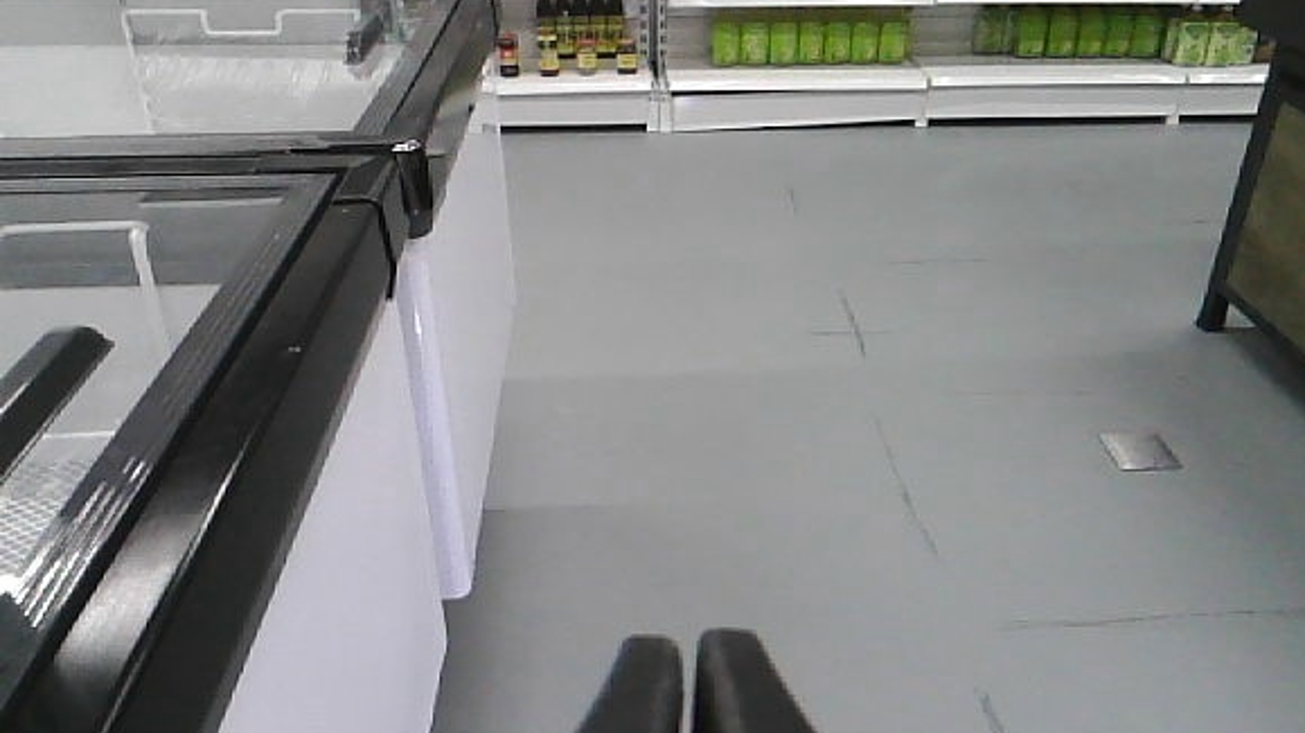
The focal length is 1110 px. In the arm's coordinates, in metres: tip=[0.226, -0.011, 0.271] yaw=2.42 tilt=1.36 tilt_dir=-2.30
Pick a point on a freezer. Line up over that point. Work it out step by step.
Freezer: at (222, 625)
Where the gripper would land: (697, 706)
Gap right in the picture ≈ -0.194 m
Gap up in the picture ≈ 0.278 m
Picture right, in the arm's axes = (cos(yaw), sin(yaw)) = (cos(2.42), sin(2.42)) = (-0.751, 0.661)
Picture up, in the arm's axes = (-sin(yaw), cos(yaw)) = (-0.661, -0.751)
Move = gap right * picture right + gap up * picture up = -0.194 * (-0.751, 0.661) + 0.278 * (-0.661, -0.751) = (-0.038, -0.337) m
New position = tip + move = (0.226, -0.011) + (-0.038, -0.337) = (0.188, -0.348) m
Length of the move = sqrt((-0.038)^2 + (-0.337)^2) = 0.339 m
Lined up before moving (within 0.02 m)? 0.339 >= 0.02, so no
